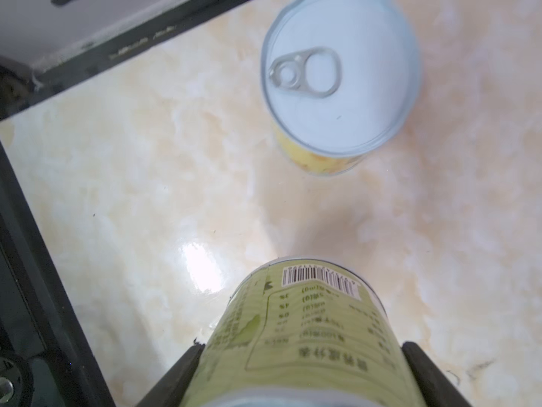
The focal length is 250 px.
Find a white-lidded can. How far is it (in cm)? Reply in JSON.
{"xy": [341, 59], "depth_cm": 11.7}
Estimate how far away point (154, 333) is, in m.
0.18
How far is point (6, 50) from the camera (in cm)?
20.1
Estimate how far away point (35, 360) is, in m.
0.17
